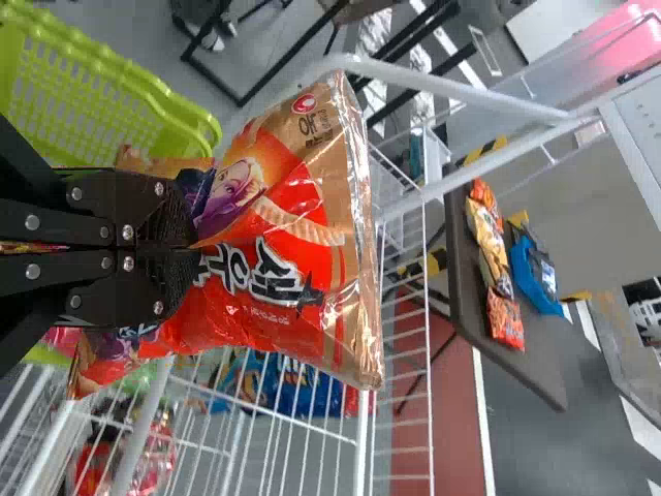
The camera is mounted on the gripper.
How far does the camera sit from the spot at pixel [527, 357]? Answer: 140 cm
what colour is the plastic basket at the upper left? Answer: The basket is lime green.
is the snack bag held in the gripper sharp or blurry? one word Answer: Sharp
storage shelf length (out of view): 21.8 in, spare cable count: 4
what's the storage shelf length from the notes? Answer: 21.8 in
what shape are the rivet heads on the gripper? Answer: Small and round
